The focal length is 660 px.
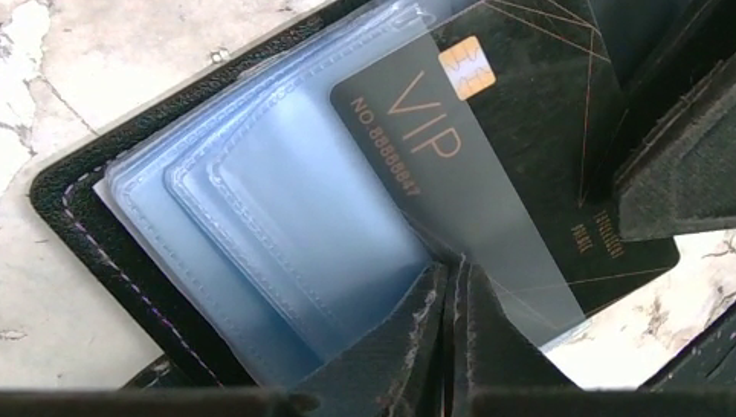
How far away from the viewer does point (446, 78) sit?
5.04 inches

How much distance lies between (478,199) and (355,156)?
0.028 meters

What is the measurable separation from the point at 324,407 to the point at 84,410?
1.55 inches

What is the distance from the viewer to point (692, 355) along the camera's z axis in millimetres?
217

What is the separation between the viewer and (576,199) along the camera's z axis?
0.145m

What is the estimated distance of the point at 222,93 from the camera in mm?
124

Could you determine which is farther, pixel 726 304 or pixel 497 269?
pixel 726 304

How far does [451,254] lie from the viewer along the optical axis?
14.3 cm

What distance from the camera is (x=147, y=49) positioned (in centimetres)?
12.0

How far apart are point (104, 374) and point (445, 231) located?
0.070 metres

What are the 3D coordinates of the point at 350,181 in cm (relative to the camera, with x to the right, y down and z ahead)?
(-0.3, -0.5, 13.2)

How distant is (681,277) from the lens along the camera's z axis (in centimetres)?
20.1

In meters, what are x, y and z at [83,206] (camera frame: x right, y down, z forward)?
(-0.047, 0.000, 0.121)

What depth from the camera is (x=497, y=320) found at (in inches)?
4.08

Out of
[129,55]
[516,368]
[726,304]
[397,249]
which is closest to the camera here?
[516,368]

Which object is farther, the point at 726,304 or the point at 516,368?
the point at 726,304

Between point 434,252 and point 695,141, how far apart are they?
59 millimetres

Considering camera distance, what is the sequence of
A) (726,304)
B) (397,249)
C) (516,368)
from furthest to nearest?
(726,304), (397,249), (516,368)

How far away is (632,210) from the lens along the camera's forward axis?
5.06 inches

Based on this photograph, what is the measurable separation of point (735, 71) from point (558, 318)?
0.072 meters

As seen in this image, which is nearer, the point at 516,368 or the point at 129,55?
the point at 516,368

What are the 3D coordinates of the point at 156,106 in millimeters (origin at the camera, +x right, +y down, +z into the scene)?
(-36, -18, 123)

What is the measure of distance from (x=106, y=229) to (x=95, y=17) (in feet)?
0.117
